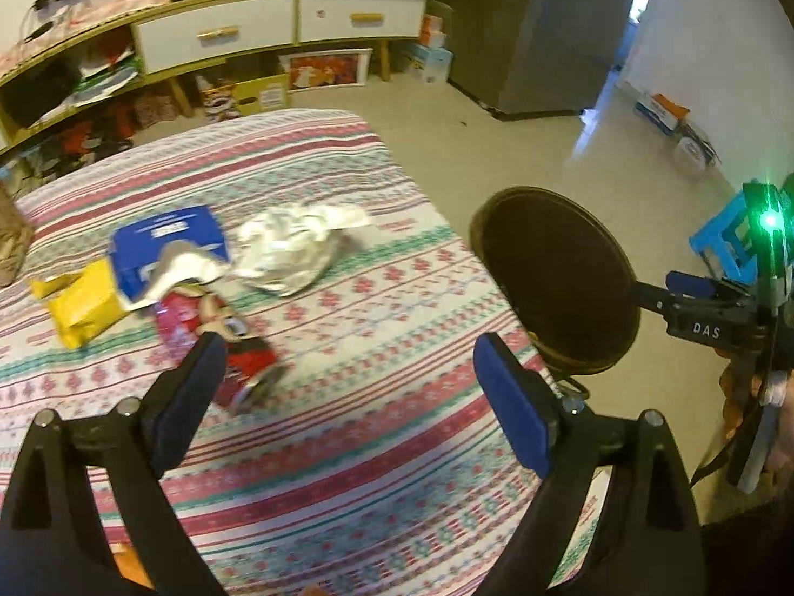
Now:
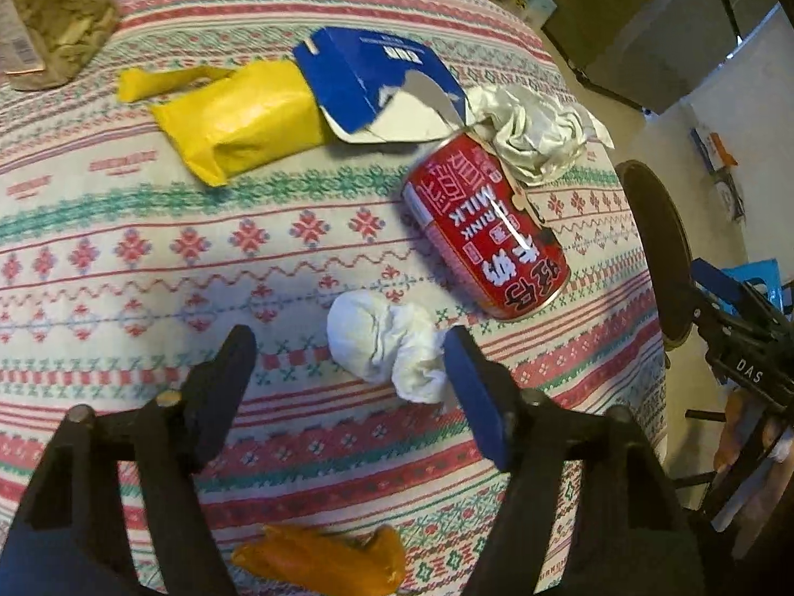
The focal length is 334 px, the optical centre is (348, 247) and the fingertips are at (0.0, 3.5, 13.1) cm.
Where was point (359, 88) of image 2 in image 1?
[130, 274]
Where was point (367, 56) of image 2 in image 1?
[138, 245]
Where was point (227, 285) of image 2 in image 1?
[90, 403]
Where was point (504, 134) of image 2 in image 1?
[250, 263]
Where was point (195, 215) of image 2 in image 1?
[75, 365]
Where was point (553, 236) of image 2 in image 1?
[266, 346]
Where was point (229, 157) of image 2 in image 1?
[83, 330]
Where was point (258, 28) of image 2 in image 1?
[107, 227]
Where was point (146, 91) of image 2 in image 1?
[46, 291]
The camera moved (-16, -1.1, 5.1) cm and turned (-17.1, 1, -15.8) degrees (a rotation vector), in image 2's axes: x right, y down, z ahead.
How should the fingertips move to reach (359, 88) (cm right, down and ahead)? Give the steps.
In image 1: (130, 274)
Lens distortion: too large to triangulate
Depth ≈ 14.4 cm
Right of the camera ≈ 0.5 cm
Down from the camera ≈ -7.4 cm
Offset = (right, down, depth) - fingertips = (0.5, -7.4, 14.4) - (0.0, 3.5, 13.1) = (0.5, -10.9, 1.3) cm
Would closing now pinch that exact spot? no
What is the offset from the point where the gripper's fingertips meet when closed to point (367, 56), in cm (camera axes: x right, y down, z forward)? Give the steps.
In image 1: (138, 245)
Lens distortion: too large to triangulate
Depth ≈ 15.1 cm
Right of the camera ≈ 1.0 cm
Down from the camera ≈ -9.8 cm
Offset = (right, down, depth) - fingertips = (1.0, -9.8, 15.1) - (0.0, 3.5, 13.1) = (1.0, -13.3, 2.0) cm
Would closing now pinch that exact spot? no
